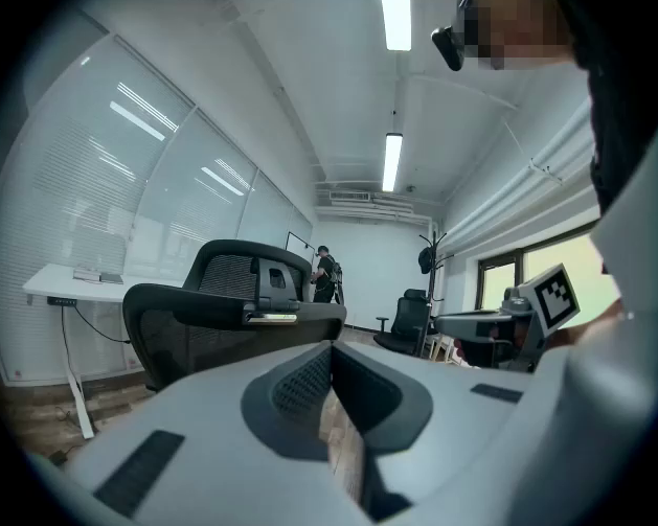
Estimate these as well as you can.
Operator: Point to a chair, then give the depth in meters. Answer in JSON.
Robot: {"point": [227, 303], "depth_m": 0.2}
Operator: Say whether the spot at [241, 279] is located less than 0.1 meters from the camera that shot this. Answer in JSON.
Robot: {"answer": false}
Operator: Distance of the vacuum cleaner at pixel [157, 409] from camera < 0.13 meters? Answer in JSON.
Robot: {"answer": null}
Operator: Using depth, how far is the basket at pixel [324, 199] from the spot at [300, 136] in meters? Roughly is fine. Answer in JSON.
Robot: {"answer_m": null}
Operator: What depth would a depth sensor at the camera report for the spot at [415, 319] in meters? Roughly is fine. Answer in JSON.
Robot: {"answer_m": 2.0}
